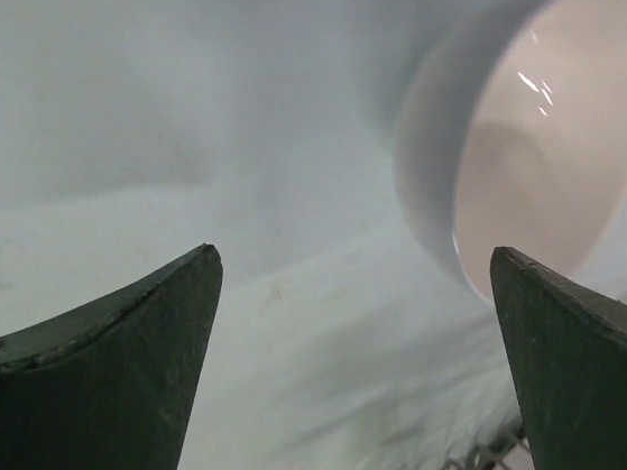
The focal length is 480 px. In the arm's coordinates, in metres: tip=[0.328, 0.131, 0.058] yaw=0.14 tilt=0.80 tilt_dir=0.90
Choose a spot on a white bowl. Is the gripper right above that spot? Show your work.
White bowl: at (522, 130)
Spot straight below the gripper: (276, 212)
Offset right in the picture ≈ 0.147 m
Offset up in the picture ≈ 0.014 m
Picture right, in the arm's axes = (cos(yaw), sin(yaw)) = (cos(0.14), sin(0.14)) = (0.990, 0.140)
Picture up, in the arm's axes = (-sin(yaw), cos(yaw)) = (-0.140, 0.990)
Move = offset right * picture right + offset up * picture up = 0.147 * (0.990, 0.140) + 0.014 * (-0.140, 0.990) = (0.144, 0.034) m
New position = tip + move = (0.328, 0.131) + (0.144, 0.034) = (0.472, 0.165) m
Length of the move = sqrt(0.144^2 + 0.034^2) = 0.148 m
Lined up (within 0.02 m)? 0.148 >= 0.02, so no
